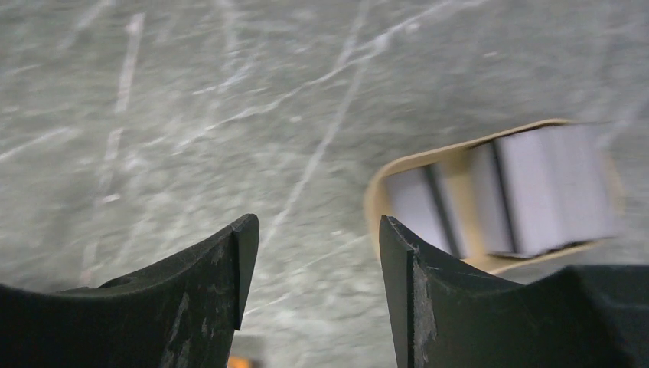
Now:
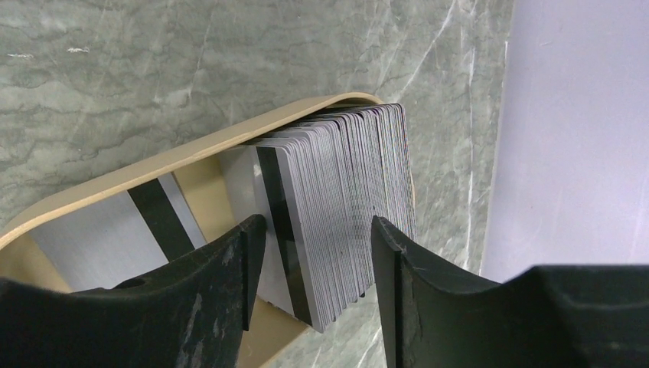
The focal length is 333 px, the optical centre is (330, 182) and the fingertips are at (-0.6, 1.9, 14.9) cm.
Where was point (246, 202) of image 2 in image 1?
[485, 185]
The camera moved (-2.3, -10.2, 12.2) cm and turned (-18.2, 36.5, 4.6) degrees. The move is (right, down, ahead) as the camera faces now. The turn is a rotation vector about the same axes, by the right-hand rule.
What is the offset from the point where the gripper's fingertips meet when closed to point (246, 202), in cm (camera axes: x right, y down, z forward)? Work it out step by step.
Match in image 1: (485, 185)
Lens distortion: small
With the camera's turn undone = (485, 185) rotated by (18.2, -36.5, -4.6) degrees = (258, 72)
Shift in y = 72 - 202 = -130 px
Pixels from centre = 72 - 182 = -110 px
Depth = (focal length * move down - pixels from centre * move ahead) / shift = (333 * (-10.2) - (-110) * 12.2) / (-130) = (-3396.6 - (-1342)) / (-130) = -2054.6 / (-130) = 15.8 cm
Right of the camera = (x - centre x) * depth / focal length = (246 - 330) * 15.8 / 333 = -4.0 cm
Down from the camera = (y - centre y) * depth / focal length = (202 - 182) * 15.8 / 333 = 0.9 cm
Offset = (right, down, depth) - fingertips = (-4.0, 0.9, 15.8) - (-0.6, 1.9, 14.9) = (-3.4, -1.0, 0.9) cm
Would closing now pinch that exact spot? maybe
